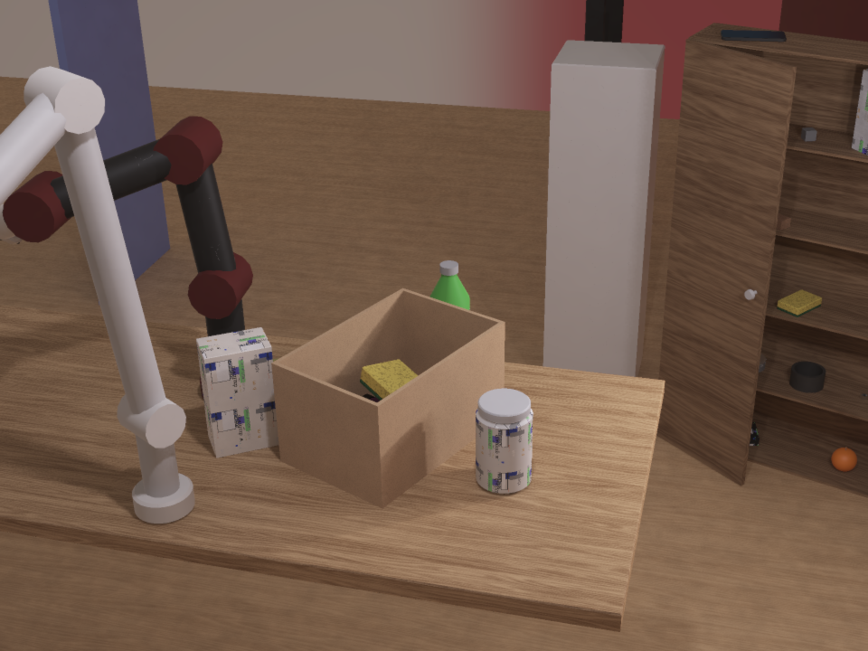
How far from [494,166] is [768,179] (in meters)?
2.725

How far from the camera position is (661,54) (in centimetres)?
341.2

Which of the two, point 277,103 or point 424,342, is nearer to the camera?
point 424,342

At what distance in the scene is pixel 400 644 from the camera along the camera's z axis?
280.7 cm

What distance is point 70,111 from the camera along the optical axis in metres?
1.367

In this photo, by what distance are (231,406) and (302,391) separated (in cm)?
14.1

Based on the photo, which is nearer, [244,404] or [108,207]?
[108,207]

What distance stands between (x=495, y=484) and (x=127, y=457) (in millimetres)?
564

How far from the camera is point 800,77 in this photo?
3.082 metres

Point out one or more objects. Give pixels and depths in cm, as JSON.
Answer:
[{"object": "box", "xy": [238, 391], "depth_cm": 178.2}]

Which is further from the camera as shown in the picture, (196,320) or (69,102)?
(196,320)

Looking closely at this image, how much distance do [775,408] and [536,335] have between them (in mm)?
908

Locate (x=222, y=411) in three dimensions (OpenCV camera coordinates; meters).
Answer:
(-0.314, 0.128, 1.788)

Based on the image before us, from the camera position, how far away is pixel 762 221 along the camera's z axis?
9.790 ft

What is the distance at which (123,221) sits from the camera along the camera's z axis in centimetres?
442.5

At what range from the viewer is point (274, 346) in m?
2.126

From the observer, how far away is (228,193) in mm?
5335

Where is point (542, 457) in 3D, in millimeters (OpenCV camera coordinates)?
(162, 199, 1805)
